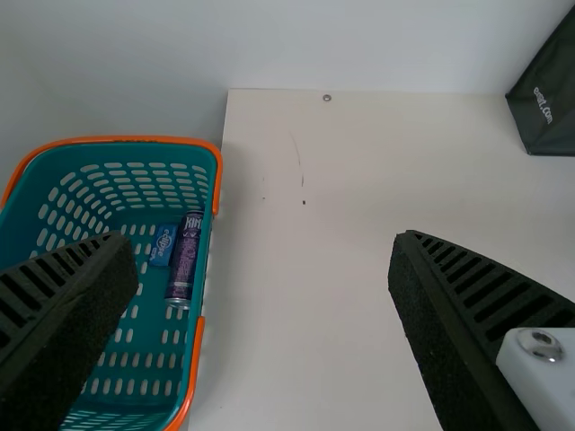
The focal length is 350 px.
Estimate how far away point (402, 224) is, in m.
0.488
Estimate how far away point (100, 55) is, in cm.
55.1
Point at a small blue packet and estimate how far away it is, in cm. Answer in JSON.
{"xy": [163, 244], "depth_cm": 60.2}
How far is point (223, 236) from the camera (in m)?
0.479
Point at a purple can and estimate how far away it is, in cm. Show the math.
Location: (184, 256)
Endpoints: (176, 306), (191, 212)
Apparent size = √((191 − 176)² + (306 − 212)²) = 95 px
Physical size ≈ 15.3 cm
Distance = focal length × physical size ÷ apparent size = 350 × 15.3 ÷ 95 = 56.4 cm
